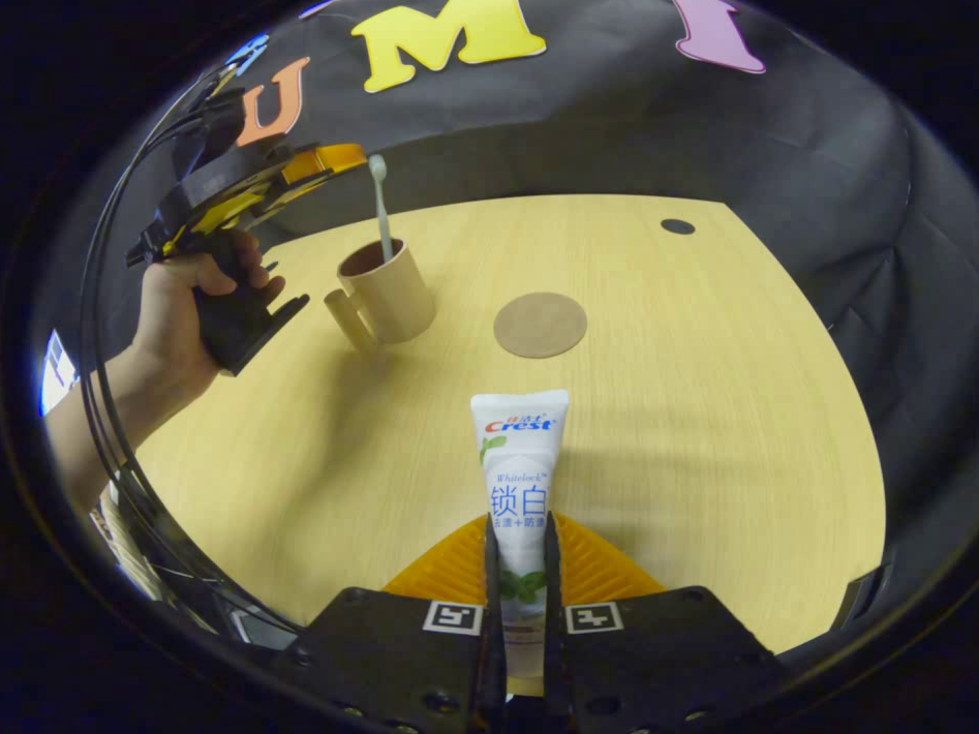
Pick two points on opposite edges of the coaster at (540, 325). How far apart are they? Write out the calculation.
Real size ≈ 9.9 cm
Opposite edges: (493, 325), (587, 325)
Apparent size = 587 - 493 = 94 px
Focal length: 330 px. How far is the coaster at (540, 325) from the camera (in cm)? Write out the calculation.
Distance from the camera = focal length · real size / apparent size = 330 · 9.9 / 94 = 34.8 cm
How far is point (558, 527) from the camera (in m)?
0.12
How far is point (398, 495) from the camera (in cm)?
24.2
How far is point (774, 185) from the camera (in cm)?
41.0
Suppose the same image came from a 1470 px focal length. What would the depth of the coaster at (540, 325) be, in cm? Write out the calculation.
Distance from the camera = focal length · real size / apparent size = 1470 · 9.9 / 94 = 154.8 cm
